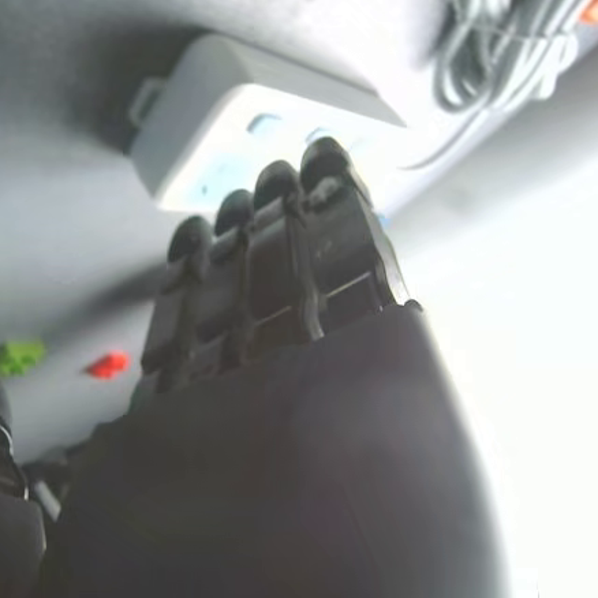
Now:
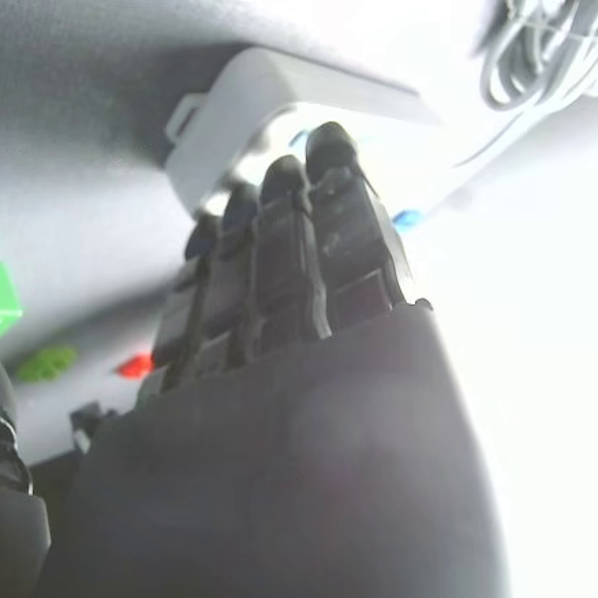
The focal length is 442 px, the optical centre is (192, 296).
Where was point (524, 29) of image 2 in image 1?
[473, 32]
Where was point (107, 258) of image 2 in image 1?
[74, 247]
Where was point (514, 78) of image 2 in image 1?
[464, 80]
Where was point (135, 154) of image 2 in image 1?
[99, 138]
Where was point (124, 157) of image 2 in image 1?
[88, 140]
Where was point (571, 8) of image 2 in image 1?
[514, 12]
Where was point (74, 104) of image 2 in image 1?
[36, 80]
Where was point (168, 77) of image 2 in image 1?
[129, 59]
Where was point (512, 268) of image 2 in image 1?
[475, 272]
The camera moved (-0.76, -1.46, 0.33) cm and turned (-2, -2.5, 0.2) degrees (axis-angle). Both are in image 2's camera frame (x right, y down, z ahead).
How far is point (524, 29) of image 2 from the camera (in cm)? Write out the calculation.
In image 1: (473, 32)
Lens distortion: too large to triangulate
Estimated depth ≈ 21.4 cm
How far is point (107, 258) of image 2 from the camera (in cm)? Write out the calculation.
In image 1: (74, 247)
Lens distortion: small
Without the rotation = (74, 247) rotated by (2, 2.5, -0.2) degrees = (94, 232)
Shift in y = 232 - 258 = -26 px
Pixels from centre = 232 - 296 = -64 px
Depth = (focal length × move down - pixels from centre × move ahead) / shift = (442 × (-1.46) - (-64) × 0.33) / (-26) = (-645.32 - (-21.12)) / (-26) = -624.2 / (-26) = 24.0 cm
